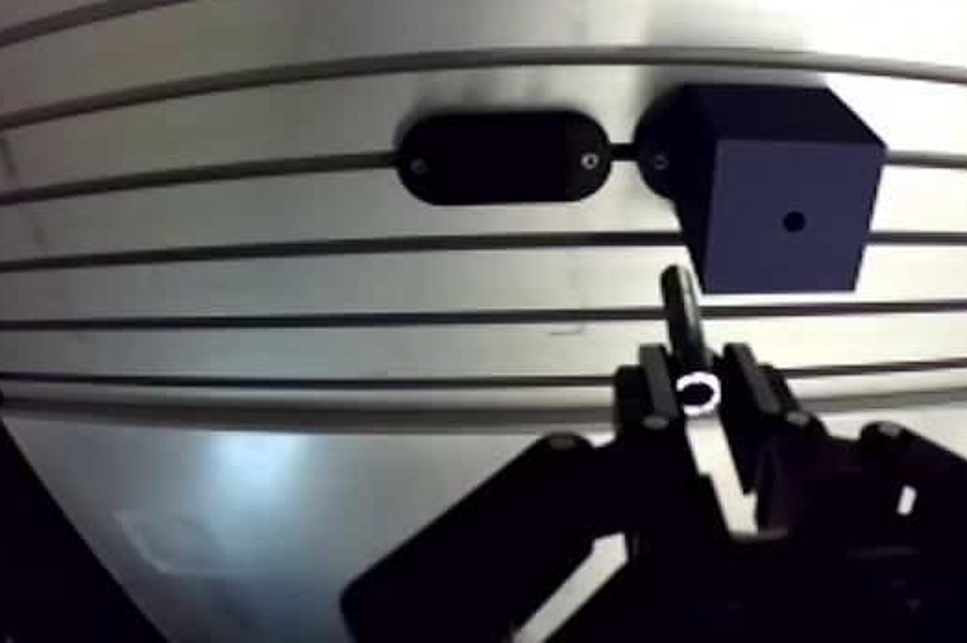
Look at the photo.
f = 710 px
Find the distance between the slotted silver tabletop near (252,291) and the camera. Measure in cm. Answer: 38.6 cm
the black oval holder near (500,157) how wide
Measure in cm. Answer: 4.4 cm
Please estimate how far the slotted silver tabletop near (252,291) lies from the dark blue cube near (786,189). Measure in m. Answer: 0.297 m
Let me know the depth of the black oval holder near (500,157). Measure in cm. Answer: 32.6 cm
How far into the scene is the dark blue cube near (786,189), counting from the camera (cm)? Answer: 27.9 cm
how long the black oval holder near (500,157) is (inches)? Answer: 4.2 in
